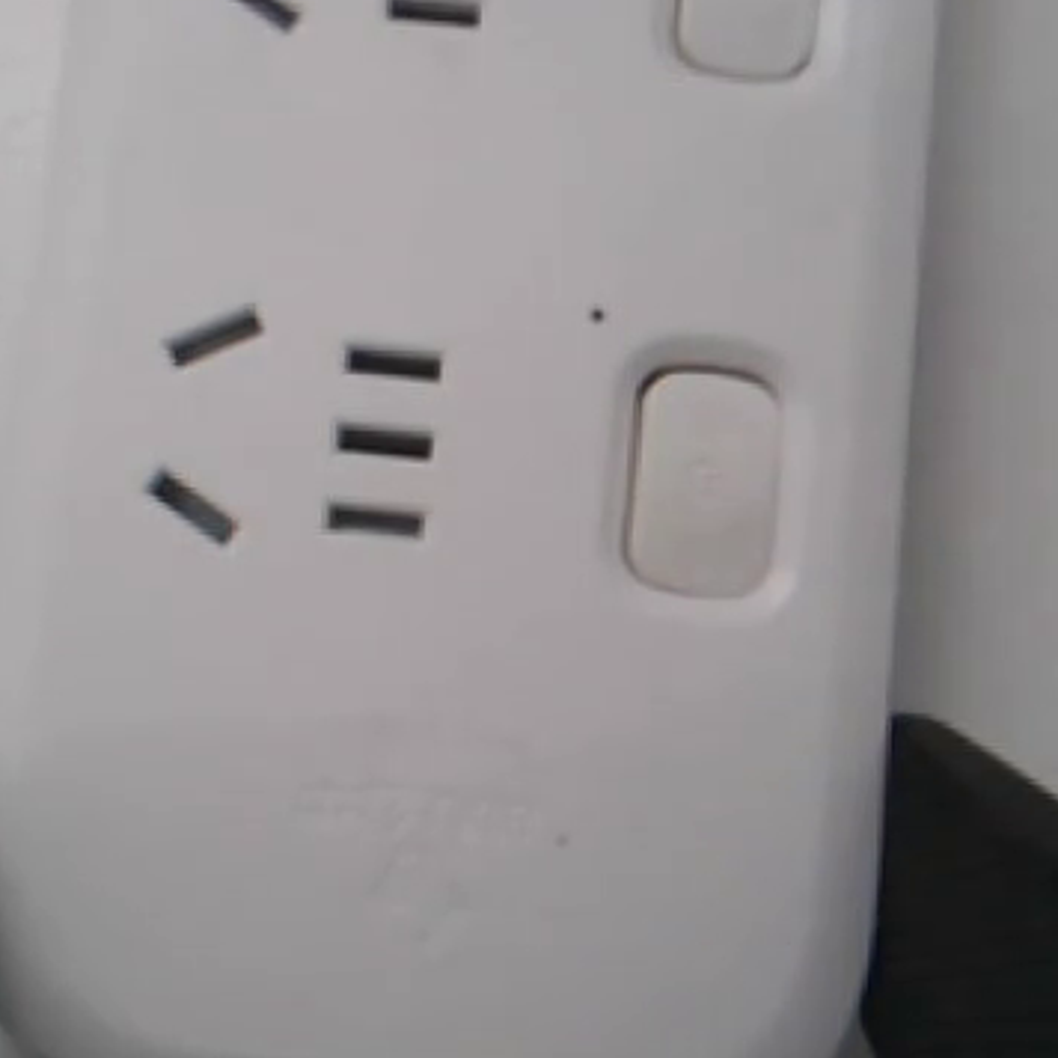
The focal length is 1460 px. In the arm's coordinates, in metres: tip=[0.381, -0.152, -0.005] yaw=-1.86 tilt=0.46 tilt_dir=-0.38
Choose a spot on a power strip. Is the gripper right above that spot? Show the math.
Power strip: pixel (426, 729)
Where the gripper would land: (425, 888)
Gap right in the image ≈ -0.001 m
Gap up in the image ≈ 0.013 m
Image right, in the arm's axes = (cos(yaw), sin(yaw)) = (cos(-1.86), sin(-1.86)) = (-0.285, -0.958)
Image up, in the arm's axes = (-sin(yaw), cos(yaw)) = (0.958, -0.285)
Move = gap right × image right + gap up × image up = -0.001 × (-0.285, -0.958) + 0.013 × (0.958, -0.285) = (0.013, -0.003) m
Goal = tip + move = (0.381, -0.152) + (0.013, -0.003) = (0.394, -0.155) m
Distance to move = √(0.013² + (-0.003)²) = 0.013 m
Lined up (within 0.02 m)? 0.013 < 0.02, so yes
